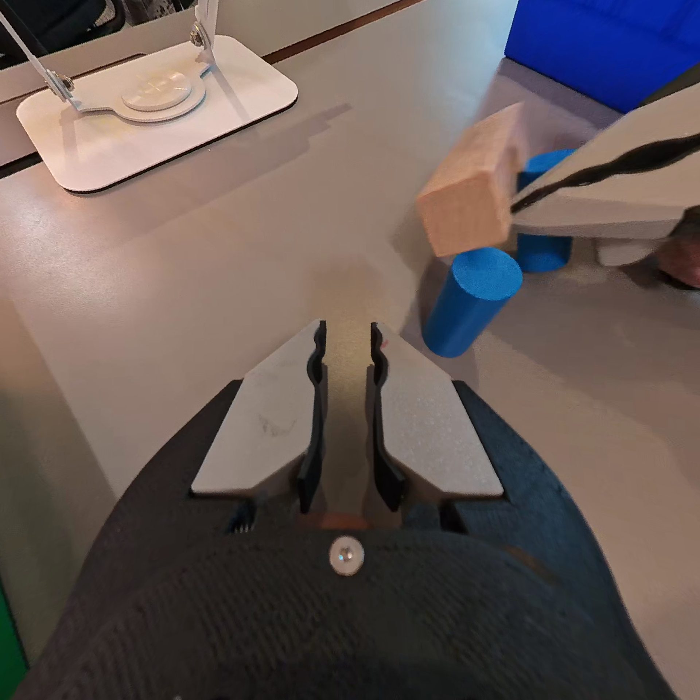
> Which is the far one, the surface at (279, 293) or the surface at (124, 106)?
the surface at (124, 106)
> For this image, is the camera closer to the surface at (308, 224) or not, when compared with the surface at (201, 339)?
no
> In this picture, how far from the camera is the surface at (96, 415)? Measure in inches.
6.4 inches
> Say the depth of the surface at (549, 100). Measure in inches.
11.2 inches
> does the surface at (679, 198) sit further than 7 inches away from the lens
no
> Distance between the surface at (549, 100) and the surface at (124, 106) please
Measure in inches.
15.6 inches
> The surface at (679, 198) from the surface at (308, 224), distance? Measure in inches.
7.6 inches
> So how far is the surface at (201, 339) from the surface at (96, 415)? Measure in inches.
2.6 inches
